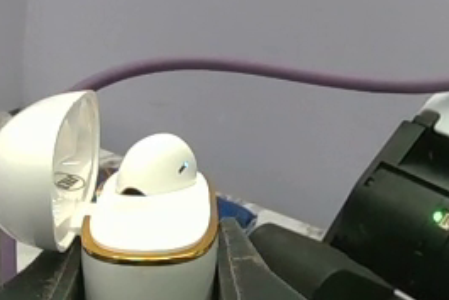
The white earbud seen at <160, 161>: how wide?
approximately 1.5 cm
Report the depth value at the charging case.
approximately 10.6 cm
